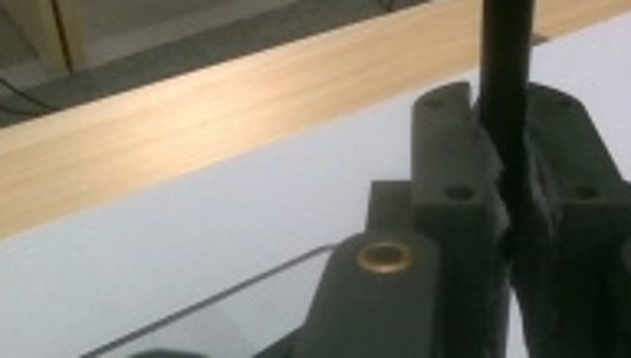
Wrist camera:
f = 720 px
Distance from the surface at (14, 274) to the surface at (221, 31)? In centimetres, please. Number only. 140.8
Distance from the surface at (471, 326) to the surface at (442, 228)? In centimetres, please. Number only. 1.2
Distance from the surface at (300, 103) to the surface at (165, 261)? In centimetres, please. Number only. 14.2
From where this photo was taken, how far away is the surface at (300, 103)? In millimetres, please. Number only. 406
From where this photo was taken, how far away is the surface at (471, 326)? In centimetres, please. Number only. 8.0
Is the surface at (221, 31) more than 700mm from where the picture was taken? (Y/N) Y.
